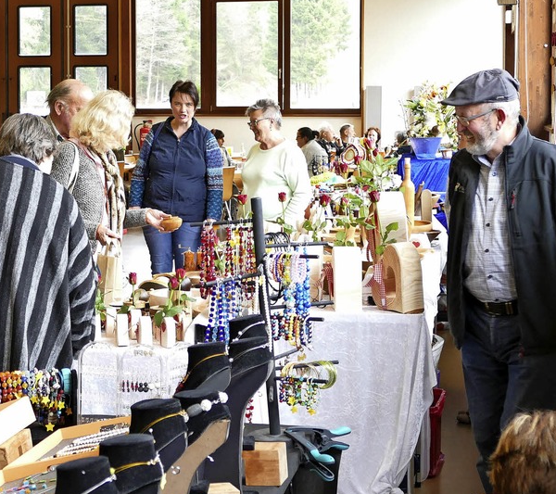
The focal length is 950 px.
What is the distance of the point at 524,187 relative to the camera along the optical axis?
283cm

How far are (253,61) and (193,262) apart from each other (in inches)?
502

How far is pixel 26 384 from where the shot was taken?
2369mm

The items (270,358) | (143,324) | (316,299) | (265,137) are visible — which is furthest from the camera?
(265,137)

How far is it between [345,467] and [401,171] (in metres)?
5.82

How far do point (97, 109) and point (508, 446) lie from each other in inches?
99.1

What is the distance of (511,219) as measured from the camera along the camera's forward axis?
9.31 ft

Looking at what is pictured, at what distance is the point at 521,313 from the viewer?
9.29 feet

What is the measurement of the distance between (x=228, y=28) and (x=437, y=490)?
13.7m

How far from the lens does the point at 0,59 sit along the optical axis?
675 inches

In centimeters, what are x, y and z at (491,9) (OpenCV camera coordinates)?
(349, -388, 1552)

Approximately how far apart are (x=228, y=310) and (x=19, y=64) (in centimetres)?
1573

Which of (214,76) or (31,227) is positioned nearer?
(31,227)

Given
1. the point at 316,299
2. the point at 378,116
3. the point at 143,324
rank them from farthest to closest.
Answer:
1. the point at 378,116
2. the point at 316,299
3. the point at 143,324

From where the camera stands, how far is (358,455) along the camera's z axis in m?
3.51

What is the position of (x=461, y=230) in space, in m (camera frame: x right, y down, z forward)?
(0.58, -0.05, 2.99)

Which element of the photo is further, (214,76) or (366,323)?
(214,76)

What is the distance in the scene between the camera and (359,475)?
3.50 m

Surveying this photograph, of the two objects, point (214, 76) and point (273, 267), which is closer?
point (273, 267)

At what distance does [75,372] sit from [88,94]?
1.76 meters

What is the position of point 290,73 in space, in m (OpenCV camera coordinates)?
(0.22, -3.00, 16.42)

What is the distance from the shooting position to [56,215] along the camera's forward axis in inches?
105

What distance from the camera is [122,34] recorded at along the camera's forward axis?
1661 centimetres
